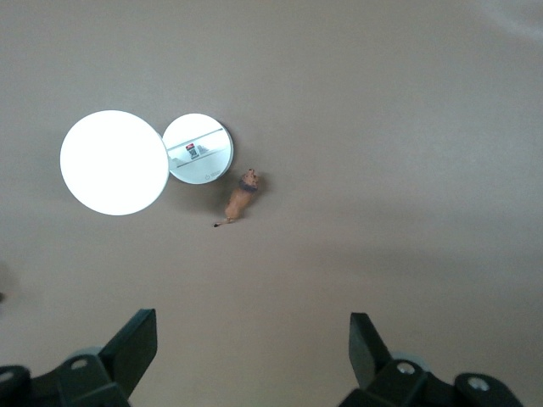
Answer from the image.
> Does the table at [253, 329] lie beyond 400 millimeters of the camera? (yes/no)
yes
> In three-dimensional space, how far apart are the surface at [522, 124] and the table at [253, 329]?
616 millimeters
> Give the depth of the surface at [234, 103] relative to the camera.
574 millimeters
> How far off is the surface at [526, 245] from the surface at [377, 190]?
302 millimeters
